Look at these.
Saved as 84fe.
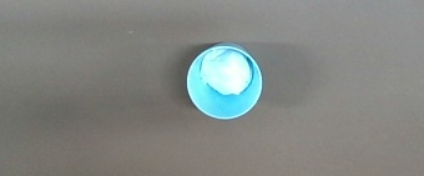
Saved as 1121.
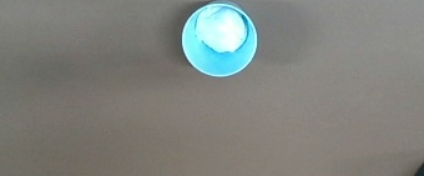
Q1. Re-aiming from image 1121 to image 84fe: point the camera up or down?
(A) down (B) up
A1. (B)

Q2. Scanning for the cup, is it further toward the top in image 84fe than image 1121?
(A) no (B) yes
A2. (A)

